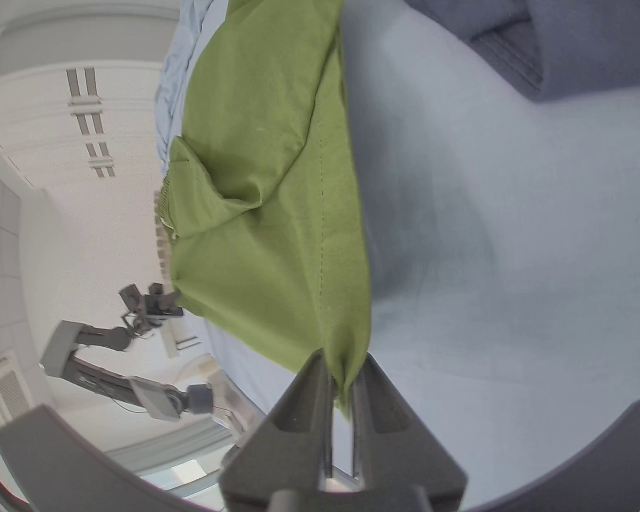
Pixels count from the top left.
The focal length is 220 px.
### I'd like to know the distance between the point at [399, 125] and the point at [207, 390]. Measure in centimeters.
64.5 cm

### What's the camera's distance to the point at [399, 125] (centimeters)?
7.9 cm

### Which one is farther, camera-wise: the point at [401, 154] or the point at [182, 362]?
The point at [182, 362]

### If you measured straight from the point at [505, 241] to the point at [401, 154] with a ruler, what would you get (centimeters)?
5.4 cm

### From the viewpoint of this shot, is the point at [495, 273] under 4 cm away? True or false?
False

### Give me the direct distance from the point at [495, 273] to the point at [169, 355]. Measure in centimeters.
355.0 cm

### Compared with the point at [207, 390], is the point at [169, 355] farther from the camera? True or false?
True

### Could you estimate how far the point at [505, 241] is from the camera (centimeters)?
5.9 cm

